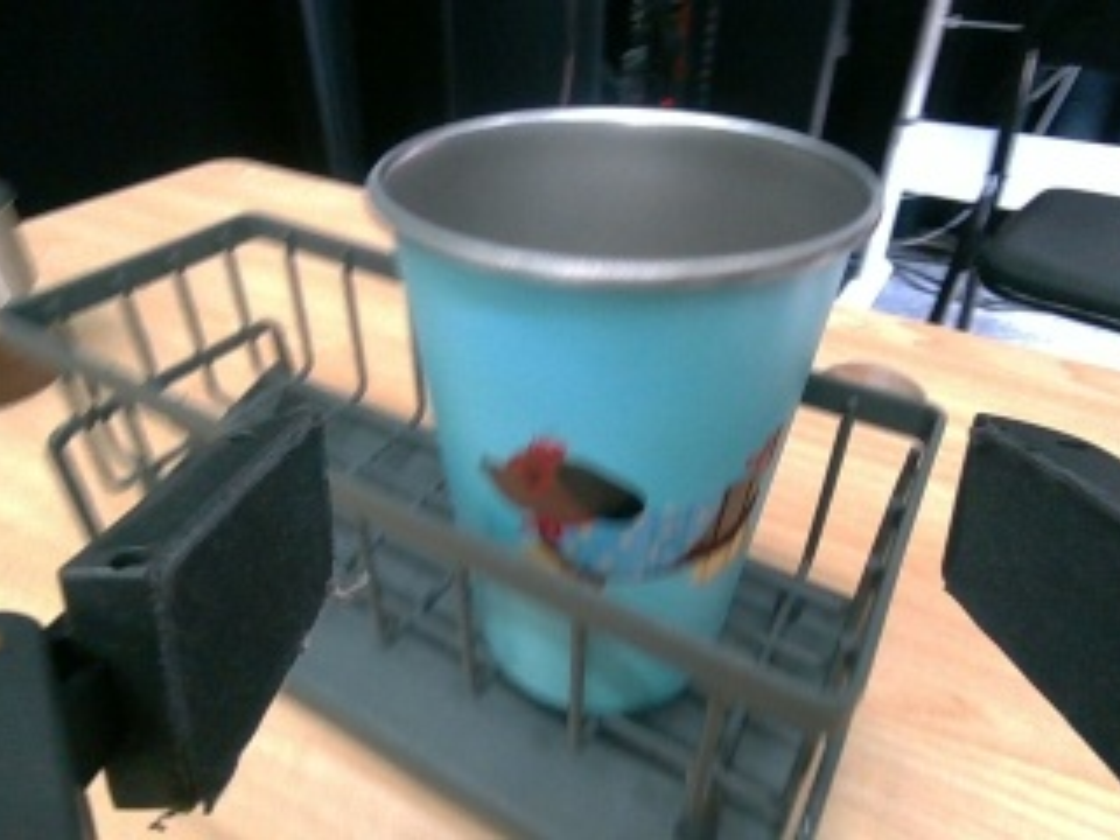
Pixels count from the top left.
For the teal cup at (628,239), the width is 7.3 centimeters.
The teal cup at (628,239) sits 17.0 centimeters from the camera.
